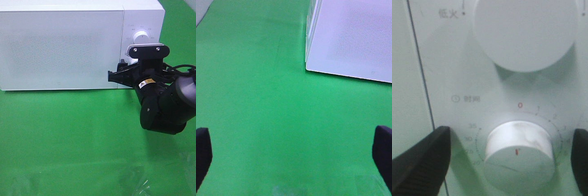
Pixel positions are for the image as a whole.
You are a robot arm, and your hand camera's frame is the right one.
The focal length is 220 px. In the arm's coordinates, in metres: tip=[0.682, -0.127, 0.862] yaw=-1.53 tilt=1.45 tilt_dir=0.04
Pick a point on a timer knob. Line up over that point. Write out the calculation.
Timer knob: pixel (520, 154)
Where the gripper would land: (514, 143)
Offset right in the image ~ 0.003 m
Offset up in the image ~ -0.012 m
Image right, in the arm's axes = (cos(yaw), sin(yaw)) = (cos(-1.53), sin(-1.53)) = (0.041, -0.999)
Image up, in the arm's axes = (-sin(yaw), cos(yaw)) = (0.999, 0.041)
Move = offset right * image right + offset up * image up = 0.003 * (0.041, -0.999) + (-0.012) * (0.999, 0.041) = (-0.012, -0.003) m
Goal = tip + move = (0.682, -0.127) + (-0.012, -0.003) = (0.670, -0.130) m
Distance to move = sqrt((-0.012)**2 + (-0.003)**2) = 0.012 m
Lined up already (within 0.02 m)? 0.012 < 0.02, so yes
